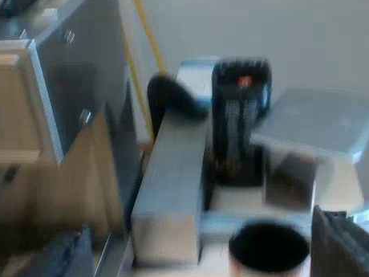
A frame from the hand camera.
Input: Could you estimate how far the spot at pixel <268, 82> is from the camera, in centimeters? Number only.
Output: 67.5
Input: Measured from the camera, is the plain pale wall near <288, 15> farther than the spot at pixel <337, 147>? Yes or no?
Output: yes
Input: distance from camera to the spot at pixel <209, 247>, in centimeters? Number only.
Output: 63.5
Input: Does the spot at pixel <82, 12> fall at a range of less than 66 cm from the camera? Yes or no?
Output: yes
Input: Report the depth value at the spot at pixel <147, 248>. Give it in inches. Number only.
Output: 23.6
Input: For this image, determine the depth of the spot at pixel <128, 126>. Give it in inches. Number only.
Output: 24.0
